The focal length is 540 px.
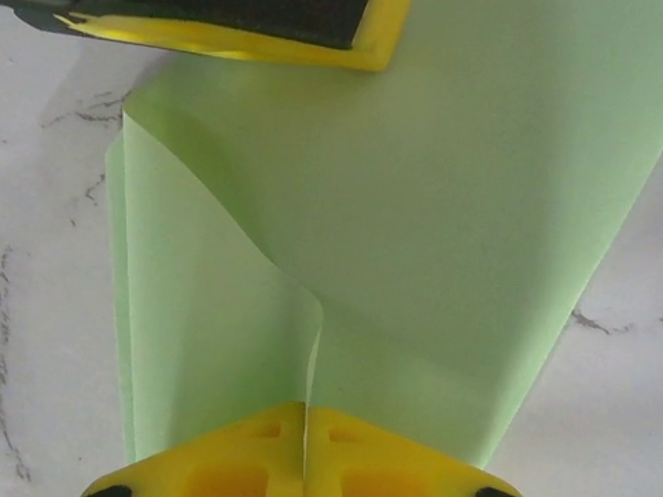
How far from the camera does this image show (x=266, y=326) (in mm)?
101

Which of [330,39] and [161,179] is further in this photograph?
[161,179]

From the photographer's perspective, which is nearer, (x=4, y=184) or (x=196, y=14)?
(x=196, y=14)

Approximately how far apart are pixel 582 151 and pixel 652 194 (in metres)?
0.015

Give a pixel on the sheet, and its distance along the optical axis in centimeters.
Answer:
(468,154), 10.6 centimeters

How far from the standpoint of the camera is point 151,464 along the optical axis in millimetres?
70

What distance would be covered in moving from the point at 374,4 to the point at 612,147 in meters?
0.056

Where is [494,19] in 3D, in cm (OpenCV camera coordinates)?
(3.4, -4.8, 11.2)

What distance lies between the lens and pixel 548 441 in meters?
0.094

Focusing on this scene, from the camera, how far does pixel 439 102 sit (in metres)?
0.109

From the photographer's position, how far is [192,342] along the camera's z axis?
0.102 meters

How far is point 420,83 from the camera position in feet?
0.364

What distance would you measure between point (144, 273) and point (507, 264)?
0.229 ft

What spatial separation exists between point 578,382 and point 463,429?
0.071 feet

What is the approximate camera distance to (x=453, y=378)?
3.81 inches

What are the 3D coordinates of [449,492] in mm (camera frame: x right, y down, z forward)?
(14, 29, 65)

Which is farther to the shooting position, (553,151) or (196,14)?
(553,151)

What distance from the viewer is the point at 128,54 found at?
0.123 m
